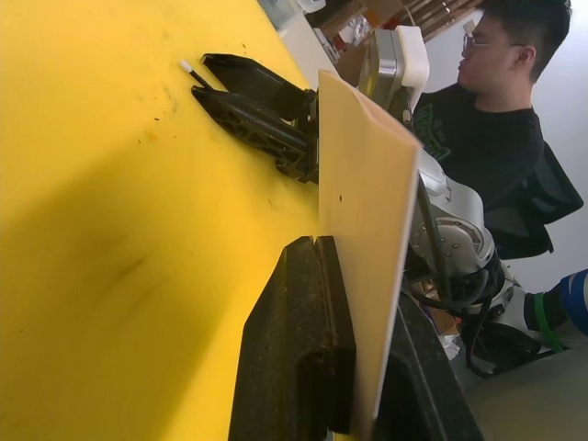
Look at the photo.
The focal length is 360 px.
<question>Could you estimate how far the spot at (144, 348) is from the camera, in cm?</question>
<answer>11.8 cm</answer>
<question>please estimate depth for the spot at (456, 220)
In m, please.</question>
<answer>0.266 m</answer>
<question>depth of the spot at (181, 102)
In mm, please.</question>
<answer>190 mm</answer>
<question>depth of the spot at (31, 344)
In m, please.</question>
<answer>0.093 m</answer>
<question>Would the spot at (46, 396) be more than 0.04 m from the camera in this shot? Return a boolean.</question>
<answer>True</answer>
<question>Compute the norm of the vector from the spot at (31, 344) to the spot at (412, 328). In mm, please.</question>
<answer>95 mm</answer>
